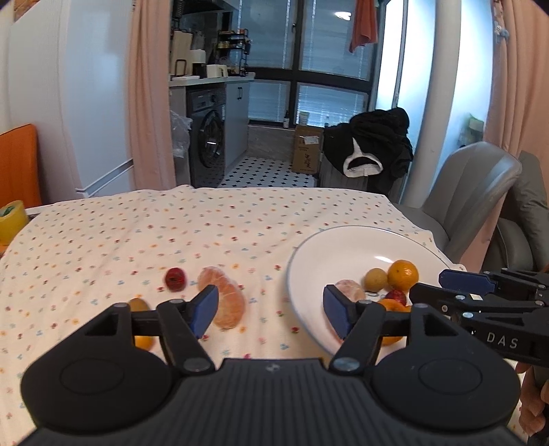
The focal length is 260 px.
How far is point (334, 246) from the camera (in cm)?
29.4
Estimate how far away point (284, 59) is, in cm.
221.7
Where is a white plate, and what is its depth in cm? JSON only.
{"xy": [336, 250], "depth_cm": 29.4}
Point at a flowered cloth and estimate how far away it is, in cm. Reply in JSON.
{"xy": [171, 233], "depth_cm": 33.8}
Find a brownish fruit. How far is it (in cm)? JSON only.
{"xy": [137, 304], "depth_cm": 20.8}
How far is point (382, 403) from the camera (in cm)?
4.4
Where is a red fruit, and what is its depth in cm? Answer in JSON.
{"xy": [174, 279], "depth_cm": 24.8}
